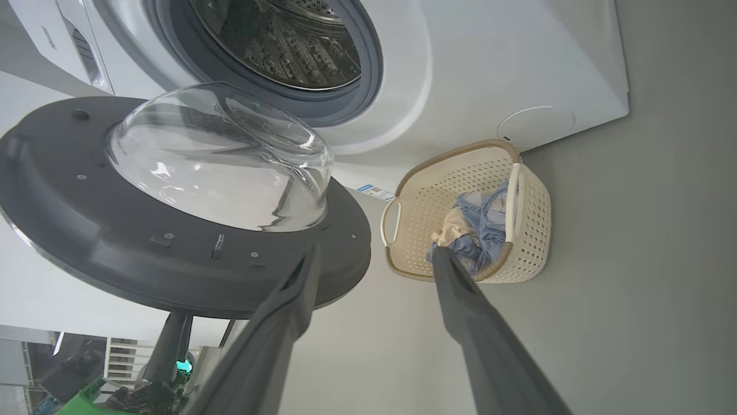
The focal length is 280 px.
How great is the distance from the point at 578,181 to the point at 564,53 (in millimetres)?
216

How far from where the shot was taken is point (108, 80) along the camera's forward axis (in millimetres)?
504

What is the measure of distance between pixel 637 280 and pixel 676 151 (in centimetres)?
17.0

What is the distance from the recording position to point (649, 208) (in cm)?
34.8

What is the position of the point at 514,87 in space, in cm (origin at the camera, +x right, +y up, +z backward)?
(19.0, 15.4, -36.3)

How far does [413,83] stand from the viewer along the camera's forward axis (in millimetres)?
405

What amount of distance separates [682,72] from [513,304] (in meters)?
0.40

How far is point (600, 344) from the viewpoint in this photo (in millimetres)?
349

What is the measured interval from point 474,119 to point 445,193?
219 mm

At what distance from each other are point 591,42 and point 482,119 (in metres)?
0.15

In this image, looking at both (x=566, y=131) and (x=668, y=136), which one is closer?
(x=668, y=136)

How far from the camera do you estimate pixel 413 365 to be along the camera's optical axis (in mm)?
594

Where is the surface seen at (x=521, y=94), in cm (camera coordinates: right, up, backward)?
(20.3, 14.9, -37.1)

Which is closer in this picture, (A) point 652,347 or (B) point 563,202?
(A) point 652,347

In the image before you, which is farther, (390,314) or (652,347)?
(390,314)

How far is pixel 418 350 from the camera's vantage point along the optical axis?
59.8 cm

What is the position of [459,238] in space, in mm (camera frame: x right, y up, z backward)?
(158, -53, -488)

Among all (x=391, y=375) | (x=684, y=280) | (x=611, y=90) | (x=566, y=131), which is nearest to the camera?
(x=684, y=280)

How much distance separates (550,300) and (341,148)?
46.0 centimetres

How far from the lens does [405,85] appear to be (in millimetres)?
415

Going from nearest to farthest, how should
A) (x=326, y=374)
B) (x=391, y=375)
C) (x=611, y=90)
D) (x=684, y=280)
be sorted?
1. (x=684, y=280)
2. (x=611, y=90)
3. (x=391, y=375)
4. (x=326, y=374)

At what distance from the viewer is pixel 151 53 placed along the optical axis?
0.43 meters

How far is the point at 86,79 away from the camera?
0.51m
